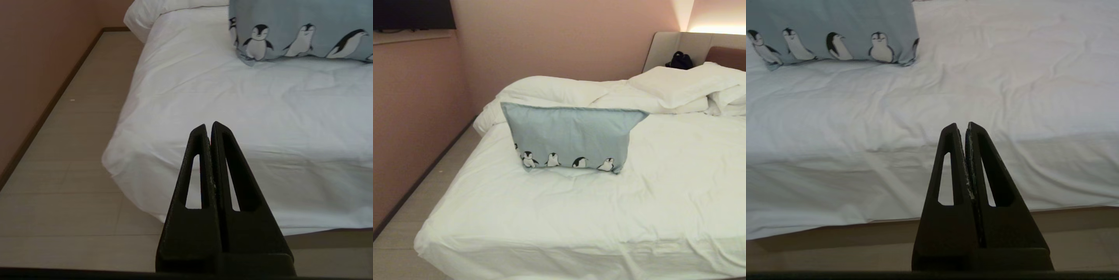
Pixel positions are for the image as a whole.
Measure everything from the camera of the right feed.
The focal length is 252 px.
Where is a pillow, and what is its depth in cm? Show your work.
Pixel: (826, 23)
Opposite edges: (746, 35), (918, 35)
Size in pixels = 918 - 746 = 172 px
Physical size ≈ 46.3 cm
Distance from the camera = focal length * physical size / size in pixels = 252 * 46.3 / 172 = 67.8 cm
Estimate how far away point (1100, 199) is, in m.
0.632
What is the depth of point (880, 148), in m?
0.538
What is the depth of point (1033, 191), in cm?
60.3
